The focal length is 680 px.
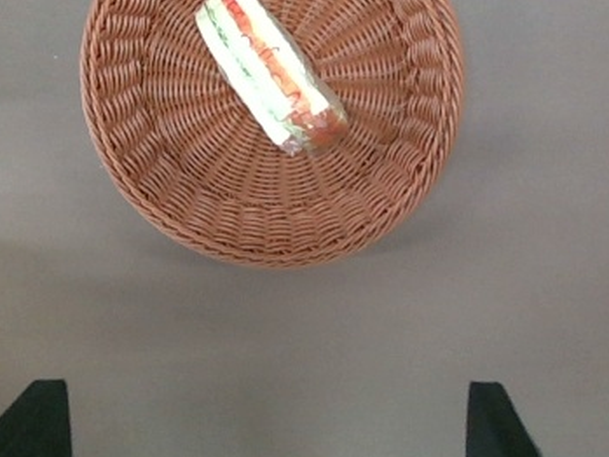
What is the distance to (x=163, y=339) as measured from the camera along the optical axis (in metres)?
0.64

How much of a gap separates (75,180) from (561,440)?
1.693ft

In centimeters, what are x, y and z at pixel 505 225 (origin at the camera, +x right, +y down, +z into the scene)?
(17.8, -0.3, 59.5)

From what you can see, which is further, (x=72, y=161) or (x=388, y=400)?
(x=388, y=400)

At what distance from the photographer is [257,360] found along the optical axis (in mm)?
647

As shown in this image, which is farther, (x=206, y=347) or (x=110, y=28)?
(x=206, y=347)

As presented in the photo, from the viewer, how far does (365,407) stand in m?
0.66

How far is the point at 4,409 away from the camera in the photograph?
0.67 metres

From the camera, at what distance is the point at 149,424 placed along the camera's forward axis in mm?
674

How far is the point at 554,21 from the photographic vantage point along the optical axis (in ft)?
1.76

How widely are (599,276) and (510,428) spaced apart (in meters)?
0.53

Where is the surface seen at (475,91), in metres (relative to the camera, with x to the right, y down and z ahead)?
(0.144, -0.115, 0.558)

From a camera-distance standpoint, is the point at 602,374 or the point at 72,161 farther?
the point at 602,374

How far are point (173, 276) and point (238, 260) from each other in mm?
92

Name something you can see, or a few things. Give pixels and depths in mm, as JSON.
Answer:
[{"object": "basket", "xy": [138, 150], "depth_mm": 555}, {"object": "sandwich", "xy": [271, 67], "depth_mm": 458}]

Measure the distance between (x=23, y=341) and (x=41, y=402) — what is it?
1.828 feet

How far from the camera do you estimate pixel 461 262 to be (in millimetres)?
608

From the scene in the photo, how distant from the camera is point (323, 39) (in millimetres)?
534
